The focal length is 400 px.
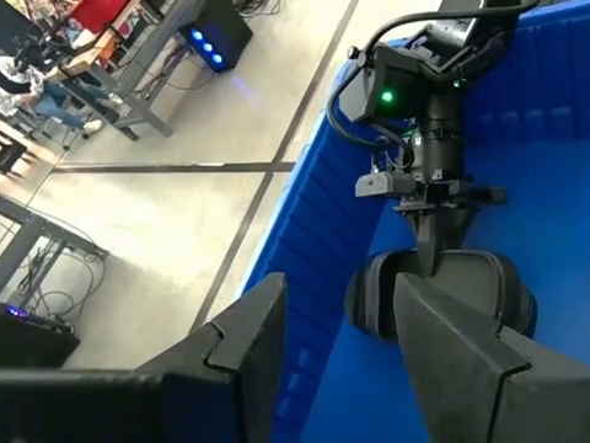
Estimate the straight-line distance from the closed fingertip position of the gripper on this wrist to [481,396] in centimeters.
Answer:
5.0

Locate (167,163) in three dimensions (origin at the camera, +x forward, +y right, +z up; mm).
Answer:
(3277, -1028, 474)

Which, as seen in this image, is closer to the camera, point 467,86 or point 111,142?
point 467,86

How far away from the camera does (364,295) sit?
1.541 ft

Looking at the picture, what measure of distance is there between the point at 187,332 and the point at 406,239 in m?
1.758

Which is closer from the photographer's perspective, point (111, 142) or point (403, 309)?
point (403, 309)

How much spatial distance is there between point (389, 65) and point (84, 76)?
11.578 ft

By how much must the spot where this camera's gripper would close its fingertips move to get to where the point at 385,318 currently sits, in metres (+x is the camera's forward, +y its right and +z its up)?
(0.338, 0.088, -0.089)

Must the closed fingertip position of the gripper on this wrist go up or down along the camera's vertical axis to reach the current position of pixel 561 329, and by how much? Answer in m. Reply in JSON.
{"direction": "down", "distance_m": 0.101}

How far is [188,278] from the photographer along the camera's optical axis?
233.8cm

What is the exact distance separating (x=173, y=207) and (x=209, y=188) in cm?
32.9

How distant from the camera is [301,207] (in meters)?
0.513

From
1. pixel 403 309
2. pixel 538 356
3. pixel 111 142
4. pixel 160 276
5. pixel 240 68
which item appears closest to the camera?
pixel 538 356

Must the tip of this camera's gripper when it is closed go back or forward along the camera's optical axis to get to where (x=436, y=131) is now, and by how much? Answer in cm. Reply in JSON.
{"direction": "forward", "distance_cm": 27.5}

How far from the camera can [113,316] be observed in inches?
100.05

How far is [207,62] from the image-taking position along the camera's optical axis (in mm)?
3599

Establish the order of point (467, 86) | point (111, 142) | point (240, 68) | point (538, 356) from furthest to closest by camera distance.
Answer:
1. point (111, 142)
2. point (240, 68)
3. point (467, 86)
4. point (538, 356)

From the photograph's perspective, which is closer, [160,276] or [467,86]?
[467,86]

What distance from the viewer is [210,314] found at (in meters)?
2.080

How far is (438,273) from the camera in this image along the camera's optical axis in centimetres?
43.1

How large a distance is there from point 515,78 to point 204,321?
1.884 metres

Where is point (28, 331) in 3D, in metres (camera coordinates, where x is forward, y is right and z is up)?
(2.499, -1.639, -0.679)

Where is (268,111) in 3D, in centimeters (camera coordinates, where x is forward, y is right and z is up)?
(284.7, -18.4, 78.2)

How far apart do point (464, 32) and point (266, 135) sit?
2411 mm

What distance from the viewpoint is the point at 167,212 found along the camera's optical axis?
113.21 inches

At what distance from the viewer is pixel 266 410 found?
3.13 inches

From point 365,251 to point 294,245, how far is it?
0.162 m
